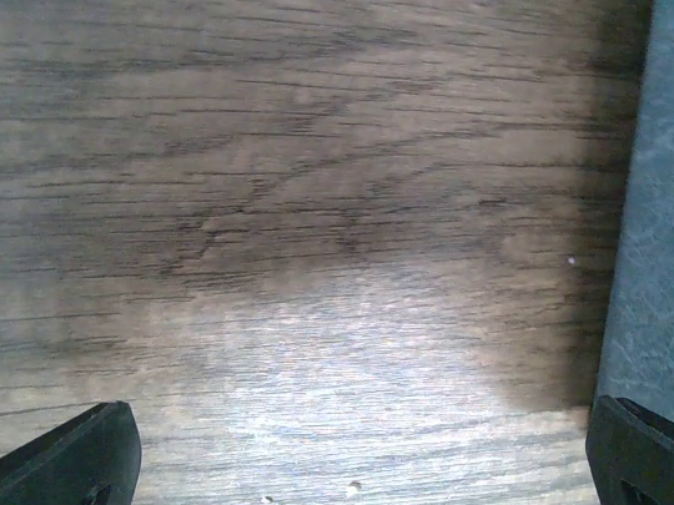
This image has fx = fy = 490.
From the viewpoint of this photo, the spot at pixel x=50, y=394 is 11.6 centimeters away.
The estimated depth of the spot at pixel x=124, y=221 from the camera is 11.2 centimeters.
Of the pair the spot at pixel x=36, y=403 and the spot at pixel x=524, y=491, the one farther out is the spot at pixel x=524, y=491.
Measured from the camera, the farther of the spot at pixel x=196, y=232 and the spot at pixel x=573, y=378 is the spot at pixel x=573, y=378.
